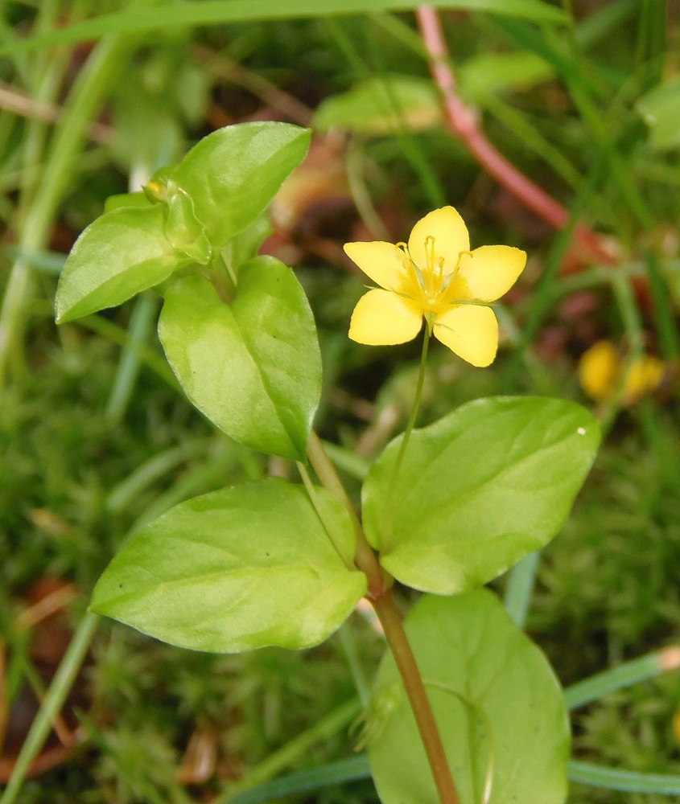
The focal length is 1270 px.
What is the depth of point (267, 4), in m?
0.104
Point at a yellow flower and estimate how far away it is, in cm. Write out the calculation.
Pixel: (434, 287)
Edges: (359, 300), (513, 282)
Span in pixels = sqrt((513 - 359)**2 + (300 - 282)**2) = 155 px
Physical span ~ 1.1 cm
Distance from the camera = focal length * physical span / span in pixels = 1270 * 1.1 / 155 = 9.0 cm
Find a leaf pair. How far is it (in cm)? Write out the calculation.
Pixel: (410, 529)
Edges: (96, 609), (595, 445)
Span in pixels = sqrt((595 - 96)**2 + (609 - 445)**2) = 525 px
Physical span ~ 3.8 cm
Distance from the camera = focal length * physical span / span in pixels = 1270 * 3.8 / 525 = 9.2 cm
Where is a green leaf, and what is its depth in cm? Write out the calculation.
Pixel: (236, 572)
Edges: (96, 589), (352, 553)
Span in pixels = sqrt((352 - 96)**2 + (589 - 553)**2) = 259 px
Physical span ~ 1.8 cm
Distance from the camera = focal length * physical span / span in pixels = 1270 * 1.8 / 259 = 8.8 cm
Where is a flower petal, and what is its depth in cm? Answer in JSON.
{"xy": [385, 319], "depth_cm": 8.9}
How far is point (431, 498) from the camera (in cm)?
9.5
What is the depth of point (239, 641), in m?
0.088
